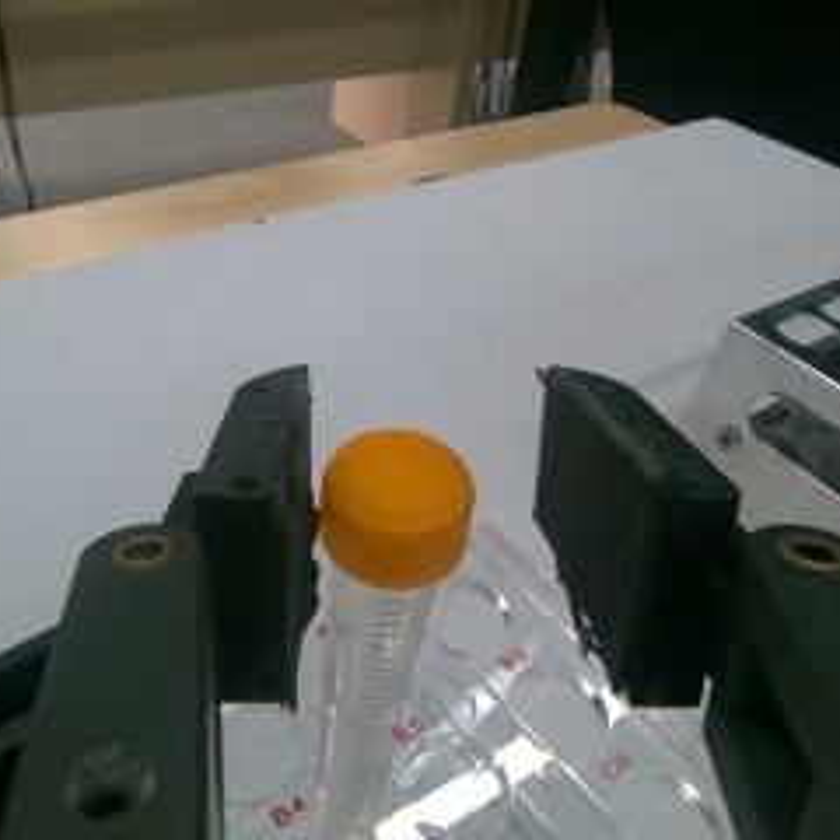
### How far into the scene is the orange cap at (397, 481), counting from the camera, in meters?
The camera is separated from the orange cap at (397, 481) by 0.101 meters.

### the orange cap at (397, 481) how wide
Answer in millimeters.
A grasp on the orange cap at (397, 481) requires a jaw opening of about 19 millimeters.

